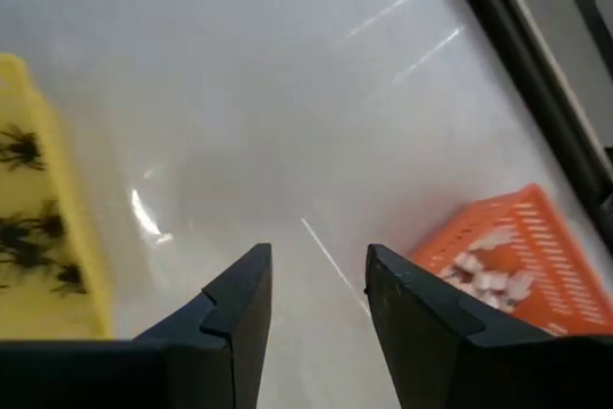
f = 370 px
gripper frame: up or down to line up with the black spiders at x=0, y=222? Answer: Down
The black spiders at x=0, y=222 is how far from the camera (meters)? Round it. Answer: 0.22m
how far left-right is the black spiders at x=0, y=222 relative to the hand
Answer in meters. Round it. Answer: Left: 0.19m
